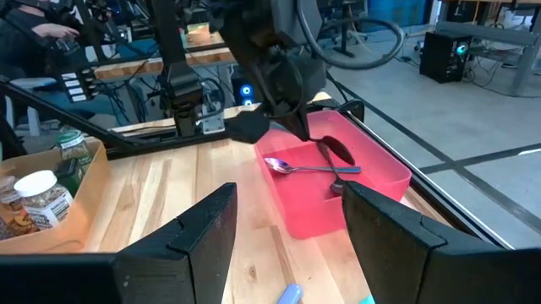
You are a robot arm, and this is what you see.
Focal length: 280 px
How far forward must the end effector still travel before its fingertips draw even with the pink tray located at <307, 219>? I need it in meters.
Measured along the approach axis, the fingertips are short of the pink tray located at <307, 219> by 0.212 m.
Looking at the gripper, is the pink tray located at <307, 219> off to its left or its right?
With respect to the fingers, the pink tray located at <307, 219> is located on the right.
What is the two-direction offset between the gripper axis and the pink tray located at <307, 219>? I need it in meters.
In gripper coordinates, pointing the fingers straight at the pink tray located at <307, 219> calls for a shift of 0.035 m to the right and 0.156 m down.
